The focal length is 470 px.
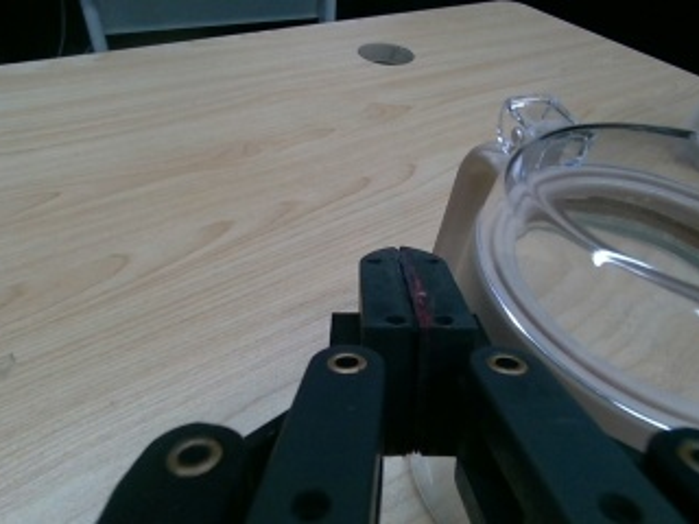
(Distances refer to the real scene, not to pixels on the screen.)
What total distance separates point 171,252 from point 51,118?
15.0 centimetres

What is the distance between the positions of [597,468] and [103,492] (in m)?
0.146

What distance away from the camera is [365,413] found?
0.200ft

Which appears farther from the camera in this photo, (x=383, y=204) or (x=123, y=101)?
(x=123, y=101)

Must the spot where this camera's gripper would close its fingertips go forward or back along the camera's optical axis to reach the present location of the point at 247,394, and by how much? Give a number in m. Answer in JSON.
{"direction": "forward", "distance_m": 0.058}

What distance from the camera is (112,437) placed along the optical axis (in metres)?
0.155

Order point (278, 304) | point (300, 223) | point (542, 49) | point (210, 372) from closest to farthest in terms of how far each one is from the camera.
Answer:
point (210, 372) → point (278, 304) → point (300, 223) → point (542, 49)

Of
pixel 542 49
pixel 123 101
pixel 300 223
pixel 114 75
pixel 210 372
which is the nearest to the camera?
pixel 210 372

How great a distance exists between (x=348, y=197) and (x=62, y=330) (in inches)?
5.83

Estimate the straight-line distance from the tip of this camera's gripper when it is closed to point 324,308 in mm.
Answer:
93

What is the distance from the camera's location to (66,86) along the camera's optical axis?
0.319 meters

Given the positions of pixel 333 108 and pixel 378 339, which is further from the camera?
pixel 333 108

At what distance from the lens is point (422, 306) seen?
0.273ft

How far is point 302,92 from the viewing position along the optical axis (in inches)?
13.49

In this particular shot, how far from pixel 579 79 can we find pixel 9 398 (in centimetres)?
44.9

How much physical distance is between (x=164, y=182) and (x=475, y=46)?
0.328 meters

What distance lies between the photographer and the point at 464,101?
357 mm

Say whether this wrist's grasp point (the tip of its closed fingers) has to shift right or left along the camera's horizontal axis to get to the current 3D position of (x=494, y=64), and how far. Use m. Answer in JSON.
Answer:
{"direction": "right", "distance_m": 0.117}

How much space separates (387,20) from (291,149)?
0.260 m

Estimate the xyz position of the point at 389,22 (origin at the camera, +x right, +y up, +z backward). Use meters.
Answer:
(0.040, 0.237, -0.466)

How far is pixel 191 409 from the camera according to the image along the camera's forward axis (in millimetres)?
164

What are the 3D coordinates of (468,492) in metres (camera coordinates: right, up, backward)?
(0.019, -0.036, -0.073)

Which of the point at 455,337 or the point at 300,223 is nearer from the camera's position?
the point at 455,337

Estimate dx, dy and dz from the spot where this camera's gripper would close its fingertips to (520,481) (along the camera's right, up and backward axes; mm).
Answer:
(9, -19, 58)

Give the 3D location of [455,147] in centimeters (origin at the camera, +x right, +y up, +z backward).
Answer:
(6.9, 7.4, -30.7)

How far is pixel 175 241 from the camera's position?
0.732 ft

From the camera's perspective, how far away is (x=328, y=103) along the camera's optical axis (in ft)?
1.095
